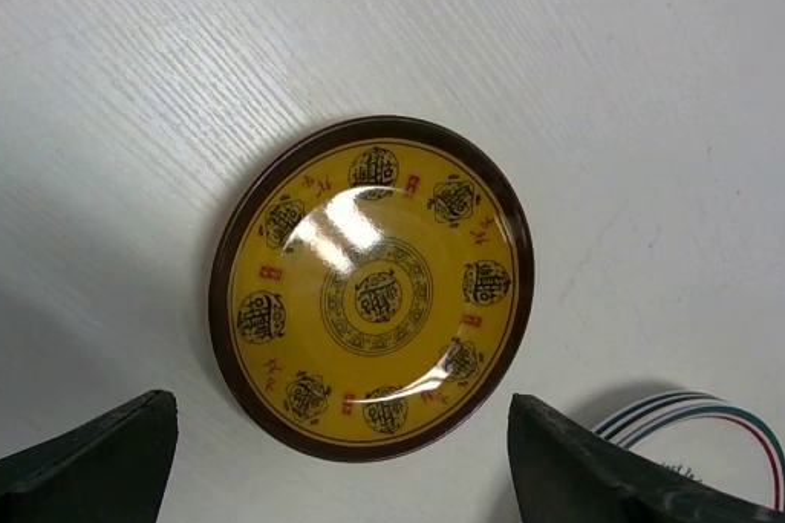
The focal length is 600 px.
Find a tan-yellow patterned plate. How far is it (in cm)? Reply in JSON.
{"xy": [372, 288], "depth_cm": 26.7}
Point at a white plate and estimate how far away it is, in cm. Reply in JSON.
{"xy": [709, 425], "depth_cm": 33.6}
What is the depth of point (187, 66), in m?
0.219
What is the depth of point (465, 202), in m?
0.269
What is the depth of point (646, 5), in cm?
28.3
